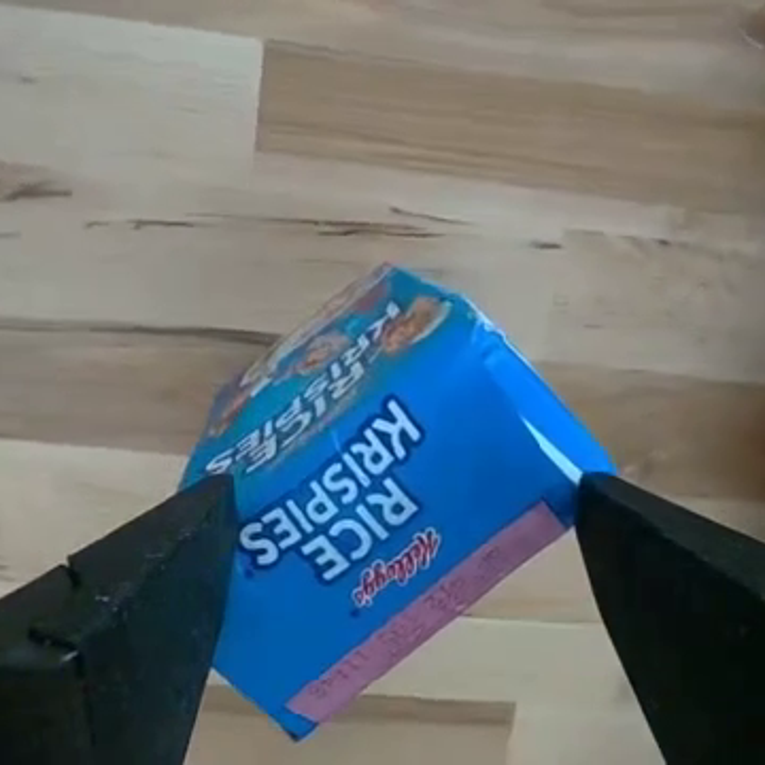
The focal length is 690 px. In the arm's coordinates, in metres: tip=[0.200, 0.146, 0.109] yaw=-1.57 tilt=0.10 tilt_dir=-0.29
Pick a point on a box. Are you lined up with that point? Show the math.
Box: at (404, 449)
Going straight down, the gripper lands at: (416, 501)
Error right in the image ~ -0.002 m
Error up in the image ~ 0.009 m
Image right, in the arm's axes = (cos(yaw), sin(yaw)) = (cos(-1.57), sin(-1.57)) = (0.001, -1.000)
Image up, in the arm's axes = (-sin(yaw), cos(yaw)) = (1.000, 0.001)
Move = error right * image right + error up * image up = -0.002 * (0.001, -1.000) + 0.009 * (1.000, 0.001) = (0.009, 0.002) m
Target = tip + move = (0.200, 0.146) + (0.009, 0.002) = (0.209, 0.148) m
Distance to move = sqrt(0.009**2 + 0.002**2) = 0.009 m
Lined up (within 0.02 m)? 0.009 < 0.02, so yes
